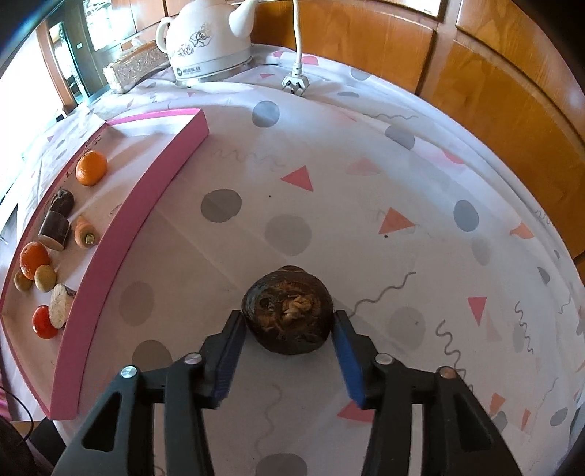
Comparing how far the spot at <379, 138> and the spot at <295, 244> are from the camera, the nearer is the spot at <295, 244>.
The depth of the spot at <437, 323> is 0.13 metres.
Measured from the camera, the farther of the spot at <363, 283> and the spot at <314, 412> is the spot at <363, 283>.
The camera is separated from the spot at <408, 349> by 0.12 metres.
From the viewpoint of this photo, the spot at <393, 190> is 0.17 metres away.
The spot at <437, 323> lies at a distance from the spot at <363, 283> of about 0.07 metres.
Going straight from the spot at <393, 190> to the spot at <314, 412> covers 0.18 metres.
